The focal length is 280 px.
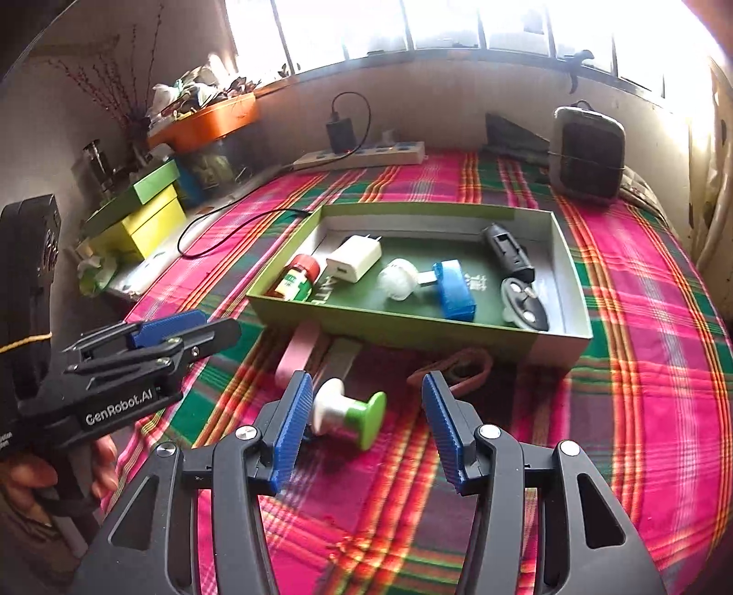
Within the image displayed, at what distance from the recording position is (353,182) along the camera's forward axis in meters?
0.417

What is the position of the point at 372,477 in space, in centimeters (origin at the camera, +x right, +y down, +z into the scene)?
(0.4, 9.2, 13.4)

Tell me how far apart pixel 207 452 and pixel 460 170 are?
46.6cm

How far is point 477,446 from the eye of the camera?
0.073 meters

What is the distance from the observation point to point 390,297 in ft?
0.723

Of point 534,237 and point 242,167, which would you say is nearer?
point 534,237

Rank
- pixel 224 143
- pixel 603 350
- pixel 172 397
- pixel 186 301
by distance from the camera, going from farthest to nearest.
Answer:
pixel 224 143, pixel 186 301, pixel 603 350, pixel 172 397

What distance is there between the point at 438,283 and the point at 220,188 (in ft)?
1.869

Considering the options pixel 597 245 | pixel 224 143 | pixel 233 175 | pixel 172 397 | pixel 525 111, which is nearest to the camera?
pixel 172 397

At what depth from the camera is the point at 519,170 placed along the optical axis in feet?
1.231

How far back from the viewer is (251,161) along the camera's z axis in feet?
1.920

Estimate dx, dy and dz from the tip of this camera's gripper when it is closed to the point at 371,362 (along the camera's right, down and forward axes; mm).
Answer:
(3, 0, 56)

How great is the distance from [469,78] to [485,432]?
56.7cm

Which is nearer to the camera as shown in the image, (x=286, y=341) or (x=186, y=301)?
(x=286, y=341)

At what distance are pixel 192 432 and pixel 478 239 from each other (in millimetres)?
298

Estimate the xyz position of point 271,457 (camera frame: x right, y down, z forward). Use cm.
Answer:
(-2.7, 4.3, 7.0)

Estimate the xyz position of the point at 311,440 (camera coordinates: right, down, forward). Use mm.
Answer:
(-31, 78, 152)

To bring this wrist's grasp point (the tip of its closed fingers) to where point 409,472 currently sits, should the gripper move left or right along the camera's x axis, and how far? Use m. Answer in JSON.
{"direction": "right", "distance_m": 0.023}

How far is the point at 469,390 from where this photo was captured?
15.1 centimetres

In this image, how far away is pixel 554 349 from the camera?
13.9cm

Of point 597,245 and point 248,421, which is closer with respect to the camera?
point 248,421

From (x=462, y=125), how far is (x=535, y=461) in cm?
56.6

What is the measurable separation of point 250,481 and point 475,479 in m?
0.062

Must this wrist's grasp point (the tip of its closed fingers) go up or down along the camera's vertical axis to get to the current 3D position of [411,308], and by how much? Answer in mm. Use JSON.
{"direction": "up", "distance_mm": 36}

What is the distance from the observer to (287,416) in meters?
0.087

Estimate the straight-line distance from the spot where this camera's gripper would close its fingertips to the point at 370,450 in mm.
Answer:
47

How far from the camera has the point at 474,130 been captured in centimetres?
44.0
